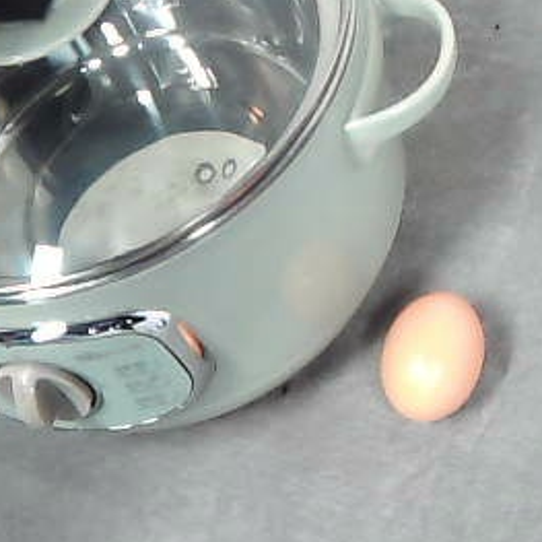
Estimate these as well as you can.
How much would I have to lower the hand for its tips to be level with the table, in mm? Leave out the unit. 254
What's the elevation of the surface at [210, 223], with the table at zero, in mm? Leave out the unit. 129
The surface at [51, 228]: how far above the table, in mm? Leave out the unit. 32
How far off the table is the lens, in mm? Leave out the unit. 380
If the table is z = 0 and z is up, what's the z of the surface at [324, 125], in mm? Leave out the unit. 127
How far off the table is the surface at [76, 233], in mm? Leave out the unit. 28
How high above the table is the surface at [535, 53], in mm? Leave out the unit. 0
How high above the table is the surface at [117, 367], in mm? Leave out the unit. 92
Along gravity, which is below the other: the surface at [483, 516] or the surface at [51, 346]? surface at [483, 516]
